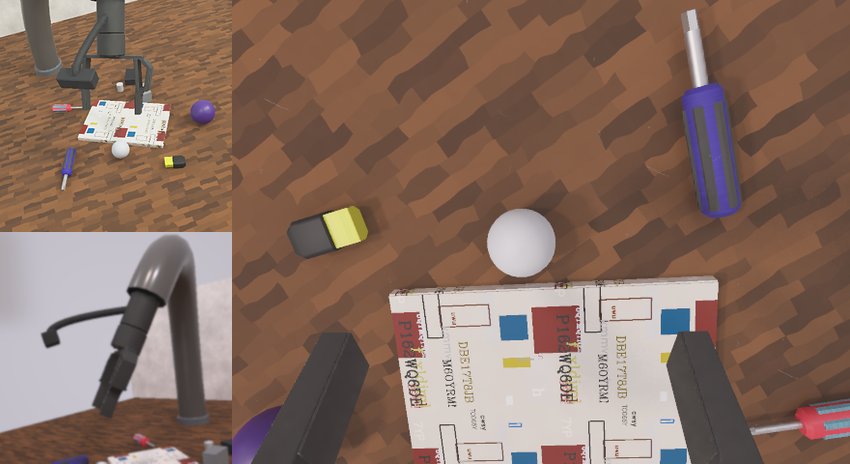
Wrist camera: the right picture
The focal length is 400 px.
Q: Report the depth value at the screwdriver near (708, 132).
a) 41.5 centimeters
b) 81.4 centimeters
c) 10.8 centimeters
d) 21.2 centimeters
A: d)
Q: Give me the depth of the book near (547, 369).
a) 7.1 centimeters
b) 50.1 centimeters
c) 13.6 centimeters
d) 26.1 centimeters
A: d)
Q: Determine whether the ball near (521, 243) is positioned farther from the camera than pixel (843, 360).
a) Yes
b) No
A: b)
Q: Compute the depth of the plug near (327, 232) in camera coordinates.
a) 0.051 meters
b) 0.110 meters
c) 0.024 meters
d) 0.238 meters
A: d)
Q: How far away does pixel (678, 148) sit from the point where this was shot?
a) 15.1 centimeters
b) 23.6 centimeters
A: b)
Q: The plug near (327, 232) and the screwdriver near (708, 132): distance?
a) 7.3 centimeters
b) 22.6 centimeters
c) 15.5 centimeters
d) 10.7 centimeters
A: b)
